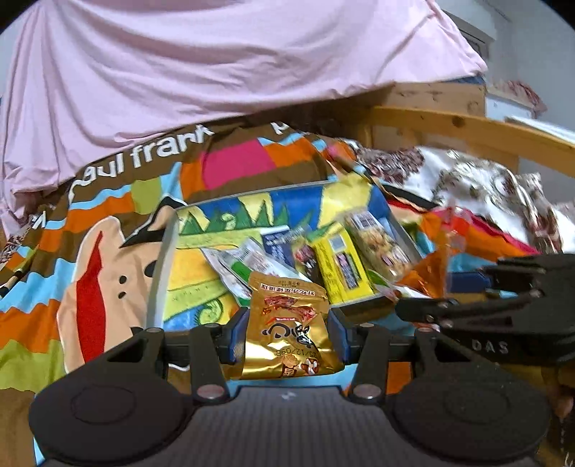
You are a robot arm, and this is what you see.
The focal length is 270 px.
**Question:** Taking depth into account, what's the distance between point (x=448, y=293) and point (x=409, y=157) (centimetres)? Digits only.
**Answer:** 40.2

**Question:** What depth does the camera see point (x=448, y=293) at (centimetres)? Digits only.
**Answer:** 15.3

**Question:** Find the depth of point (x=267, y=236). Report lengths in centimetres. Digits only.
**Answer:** 40.8

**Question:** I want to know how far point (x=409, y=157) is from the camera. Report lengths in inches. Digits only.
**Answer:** 18.4

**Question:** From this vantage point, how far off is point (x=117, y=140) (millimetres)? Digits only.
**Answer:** 512

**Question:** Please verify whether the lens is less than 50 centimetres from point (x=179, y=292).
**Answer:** Yes.

